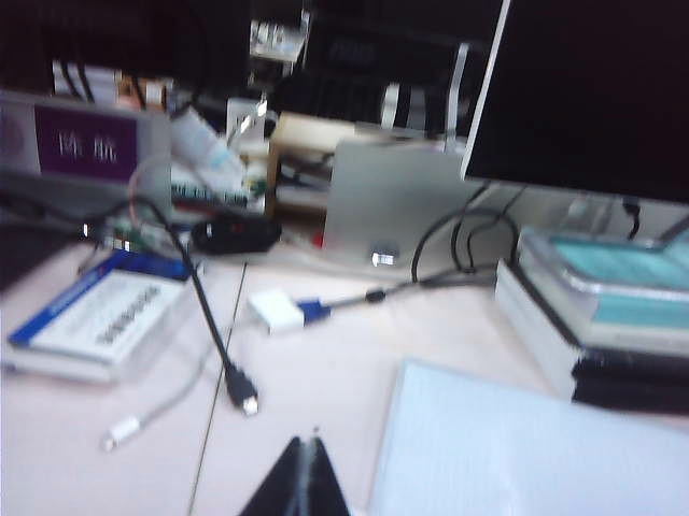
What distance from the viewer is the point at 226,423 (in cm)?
37.6

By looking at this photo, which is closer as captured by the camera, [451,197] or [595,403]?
[595,403]

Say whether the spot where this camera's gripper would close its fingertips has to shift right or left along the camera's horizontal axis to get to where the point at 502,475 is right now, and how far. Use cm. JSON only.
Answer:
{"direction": "right", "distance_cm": 12.2}

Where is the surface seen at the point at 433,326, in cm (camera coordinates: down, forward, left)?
(7.7, 55.7, -9.1)

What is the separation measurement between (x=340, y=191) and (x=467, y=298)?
0.708 ft

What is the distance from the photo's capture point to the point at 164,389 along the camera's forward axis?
1.305ft

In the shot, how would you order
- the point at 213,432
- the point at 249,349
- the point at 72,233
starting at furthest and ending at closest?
1. the point at 72,233
2. the point at 249,349
3. the point at 213,432

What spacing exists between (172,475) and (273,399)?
0.101m

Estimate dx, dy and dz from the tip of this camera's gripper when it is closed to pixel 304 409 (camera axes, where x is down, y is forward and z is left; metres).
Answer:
(0.086, 0.308, 0.032)

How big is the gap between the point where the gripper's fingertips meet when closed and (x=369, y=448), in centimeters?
30.2

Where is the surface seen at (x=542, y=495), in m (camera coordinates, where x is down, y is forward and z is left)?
(0.174, 0.362, -0.139)

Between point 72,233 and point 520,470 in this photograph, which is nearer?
point 520,470

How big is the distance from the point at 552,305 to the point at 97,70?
0.628m

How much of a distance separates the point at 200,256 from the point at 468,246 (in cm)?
35.1

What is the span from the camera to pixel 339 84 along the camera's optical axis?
0.762 metres

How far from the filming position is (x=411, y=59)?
737mm

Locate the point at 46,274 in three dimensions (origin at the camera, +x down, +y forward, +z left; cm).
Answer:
(1.6, 52.1, 32.5)

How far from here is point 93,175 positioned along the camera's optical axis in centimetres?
58.8

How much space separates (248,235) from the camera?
0.629m

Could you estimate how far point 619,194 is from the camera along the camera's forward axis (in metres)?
0.483

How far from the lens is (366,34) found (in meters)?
0.716

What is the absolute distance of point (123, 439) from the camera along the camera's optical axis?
348 millimetres

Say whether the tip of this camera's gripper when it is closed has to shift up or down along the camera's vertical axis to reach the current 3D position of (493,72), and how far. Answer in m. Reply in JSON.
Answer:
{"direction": "up", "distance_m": 0.197}

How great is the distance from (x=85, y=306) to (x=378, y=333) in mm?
284

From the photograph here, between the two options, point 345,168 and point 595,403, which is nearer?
point 595,403

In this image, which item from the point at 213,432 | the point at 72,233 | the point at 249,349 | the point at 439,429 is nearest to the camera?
the point at 213,432

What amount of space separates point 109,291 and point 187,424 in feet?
0.591
